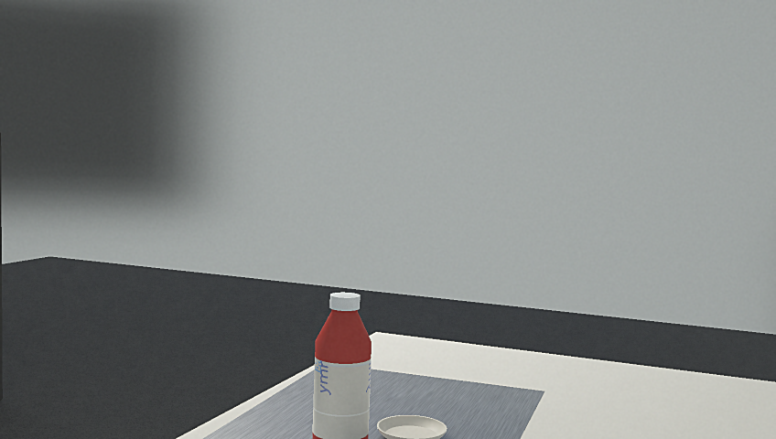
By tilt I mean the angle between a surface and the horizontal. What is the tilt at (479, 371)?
0 deg
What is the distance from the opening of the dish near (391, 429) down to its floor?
0.4 inches
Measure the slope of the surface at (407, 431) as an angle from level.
0 deg
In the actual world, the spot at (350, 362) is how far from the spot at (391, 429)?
5.0 inches
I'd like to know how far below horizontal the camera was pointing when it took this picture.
6 deg
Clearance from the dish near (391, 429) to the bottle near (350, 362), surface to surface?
0.6 inches
